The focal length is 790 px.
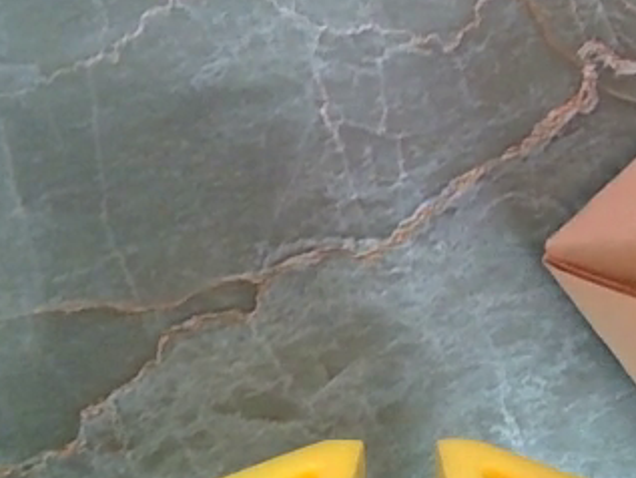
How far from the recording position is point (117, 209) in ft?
0.31

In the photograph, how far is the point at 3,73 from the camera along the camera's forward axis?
0.09m

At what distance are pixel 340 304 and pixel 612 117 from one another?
0.04 m

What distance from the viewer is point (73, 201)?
0.307 feet

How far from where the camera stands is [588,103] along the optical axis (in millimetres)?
104

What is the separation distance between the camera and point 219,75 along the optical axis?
0.312 feet

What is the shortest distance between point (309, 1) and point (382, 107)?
16 millimetres

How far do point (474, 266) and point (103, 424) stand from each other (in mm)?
50

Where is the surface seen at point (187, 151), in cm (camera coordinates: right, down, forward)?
(-1.5, -1.0, 9.5)

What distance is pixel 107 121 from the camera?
93 mm

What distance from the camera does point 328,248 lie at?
0.10 metres

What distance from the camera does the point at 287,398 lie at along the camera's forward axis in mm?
100

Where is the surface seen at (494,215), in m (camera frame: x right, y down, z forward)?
(0.023, -0.003, 0.103)

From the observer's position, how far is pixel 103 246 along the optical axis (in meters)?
0.10

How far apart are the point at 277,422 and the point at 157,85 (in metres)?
0.04

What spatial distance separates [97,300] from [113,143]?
1.8 centimetres

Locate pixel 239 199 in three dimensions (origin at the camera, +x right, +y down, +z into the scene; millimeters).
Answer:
(-9, -5, 97)

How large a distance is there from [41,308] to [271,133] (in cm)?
3.3
